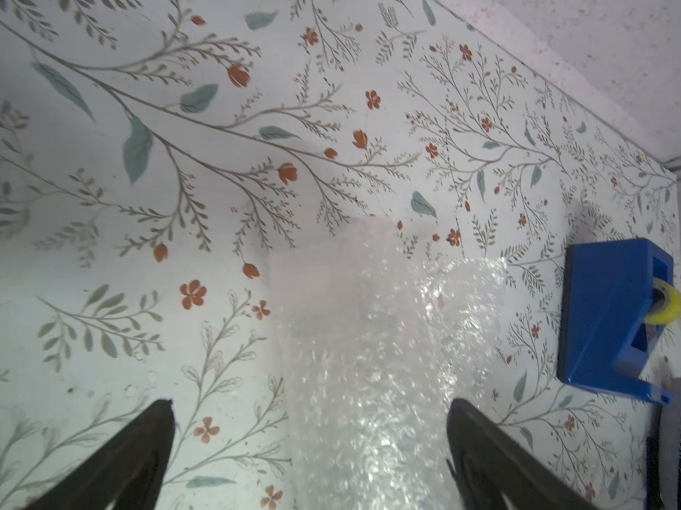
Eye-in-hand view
**Question:** How far does the spot at (x=547, y=457) lie from the point of view of this shot in mm?
**Answer:** 292 mm

**Question:** In this picture, how far from the camera is the spot at (x=222, y=396) in mm?
**Answer:** 175 mm

**Question:** distance from the spot at (x=290, y=444) to the spot at (x=581, y=82) in mm?
**Answer:** 518 mm

